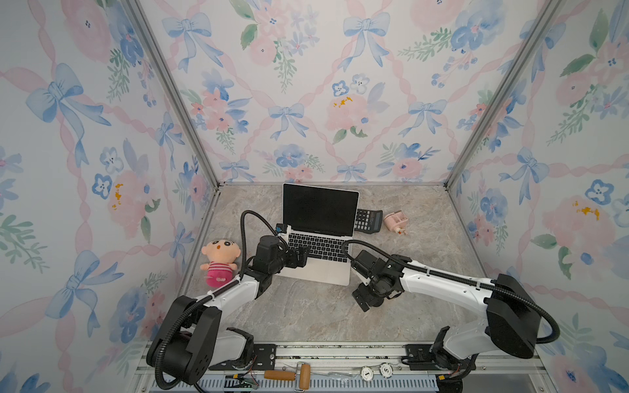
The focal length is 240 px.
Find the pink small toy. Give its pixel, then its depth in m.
(397, 220), 1.024 m
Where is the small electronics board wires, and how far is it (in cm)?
(246, 378), 72.9 cm
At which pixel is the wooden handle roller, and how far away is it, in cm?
(302, 371), 71.5 cm
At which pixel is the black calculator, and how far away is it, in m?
(365, 220), 1.061 m
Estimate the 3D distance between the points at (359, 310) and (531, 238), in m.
0.602
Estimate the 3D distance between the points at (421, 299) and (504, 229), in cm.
40.4
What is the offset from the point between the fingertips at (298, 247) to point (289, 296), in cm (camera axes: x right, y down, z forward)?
-3.2, 17.3, -1.6
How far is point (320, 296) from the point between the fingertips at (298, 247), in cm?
19.2
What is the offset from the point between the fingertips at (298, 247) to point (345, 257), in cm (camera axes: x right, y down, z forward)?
17.7, 4.9, 6.6
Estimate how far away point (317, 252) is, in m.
0.977
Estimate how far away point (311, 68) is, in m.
0.855
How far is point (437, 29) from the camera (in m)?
0.770
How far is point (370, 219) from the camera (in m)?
1.061
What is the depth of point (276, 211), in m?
1.117
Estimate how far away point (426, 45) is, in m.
0.801
